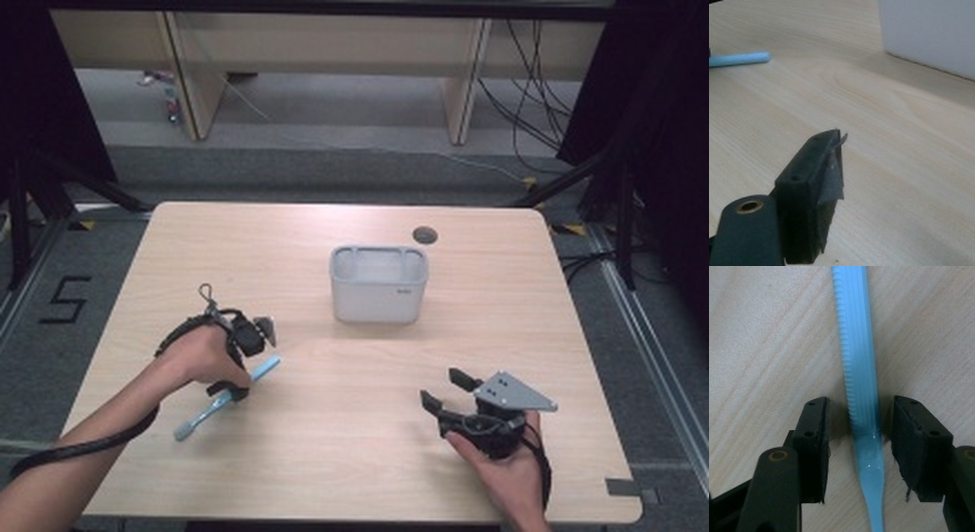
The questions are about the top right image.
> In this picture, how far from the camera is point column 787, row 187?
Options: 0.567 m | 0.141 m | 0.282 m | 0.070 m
0.070 m
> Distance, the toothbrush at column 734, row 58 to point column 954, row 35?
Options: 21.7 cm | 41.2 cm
21.7 cm
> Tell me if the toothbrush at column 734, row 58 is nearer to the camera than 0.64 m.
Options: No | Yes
Yes
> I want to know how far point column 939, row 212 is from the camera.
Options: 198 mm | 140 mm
140 mm
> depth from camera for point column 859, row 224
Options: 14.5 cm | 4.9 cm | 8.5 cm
14.5 cm
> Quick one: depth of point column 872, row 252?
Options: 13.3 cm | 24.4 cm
13.3 cm
